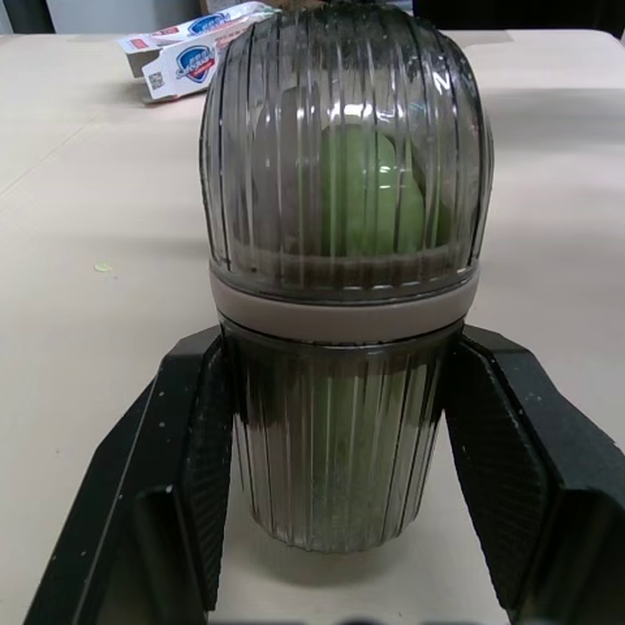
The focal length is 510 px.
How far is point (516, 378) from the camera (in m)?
0.072
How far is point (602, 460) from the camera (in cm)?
6.0
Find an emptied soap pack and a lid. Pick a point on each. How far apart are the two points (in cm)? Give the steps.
Emptied soap pack: pixel (176, 59), depth ≈ 35.0 cm
Lid: pixel (347, 146), depth ≈ 7.0 cm
Difference across the image ≈ 17.6 cm
Depth difference = 35.0 - 7.0 = 28.0 cm
Distance = √(difference across the image² + depth difference²) = √(17.6² + 28.0²) = 33.1 cm
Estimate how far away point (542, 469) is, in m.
0.061
